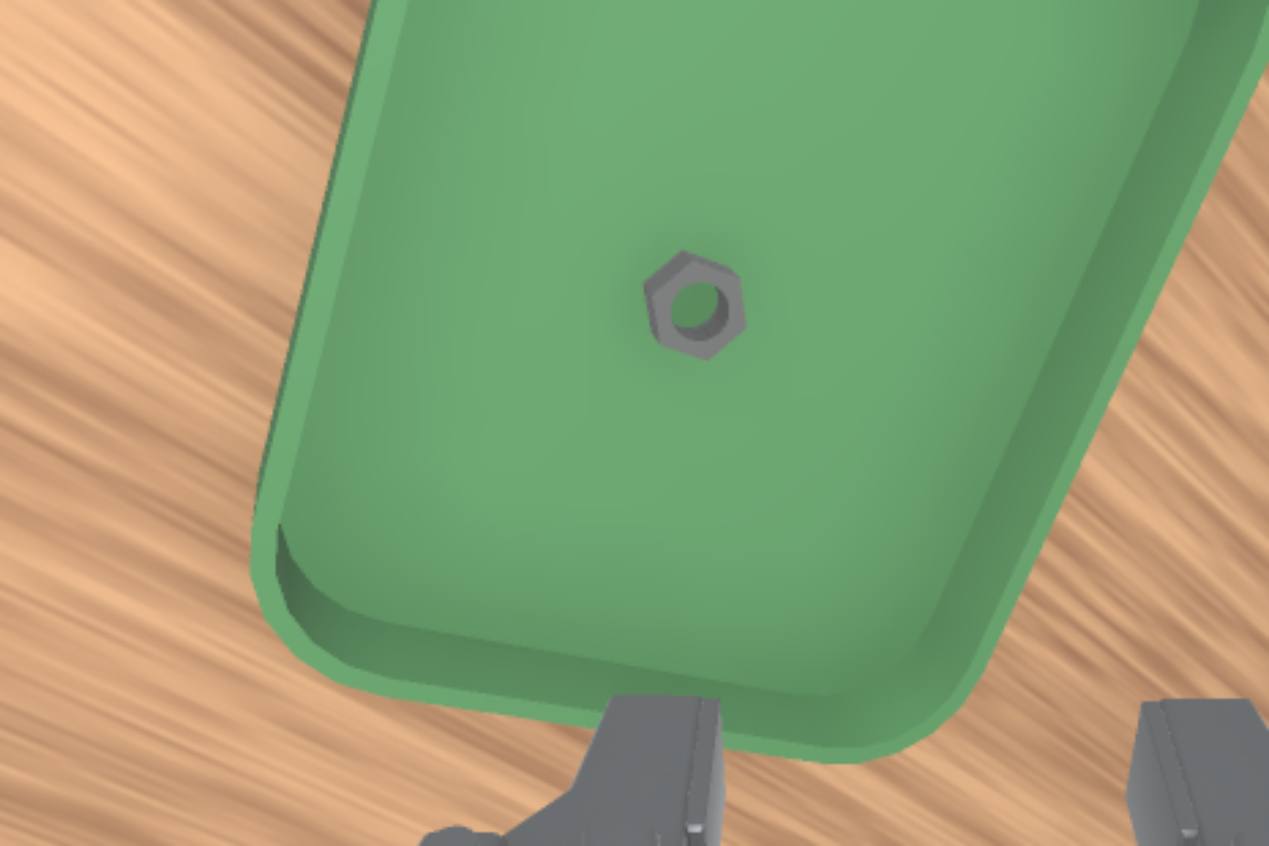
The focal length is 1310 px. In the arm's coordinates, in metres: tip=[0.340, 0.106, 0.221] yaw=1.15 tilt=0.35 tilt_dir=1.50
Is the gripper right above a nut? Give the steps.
Nut: at (716, 326)
Spot straight below the gripper: (630, 317)
Offset right in the image ≈ 0.018 m
Offset up in the image ≈ -0.002 m
Image right, in the arm's axes = (cos(yaw), sin(yaw)) = (cos(1.15), sin(1.15)) = (0.408, 0.913)
Image up, in the arm's axes = (-sin(yaw), cos(yaw)) = (-0.913, 0.408)
Move = offset right × image right + offset up × image up = 0.018 × (0.408, 0.913) + (-0.002) × (-0.913, 0.408) = (0.009, 0.016) m
New position = tip + move = (0.340, 0.106) + (0.009, 0.016) = (0.349, 0.122) m
Length of the move = √(0.009² + 0.016²) = 0.018 m
Lined up (within 0.02 m)? 0.018 < 0.02, so yes
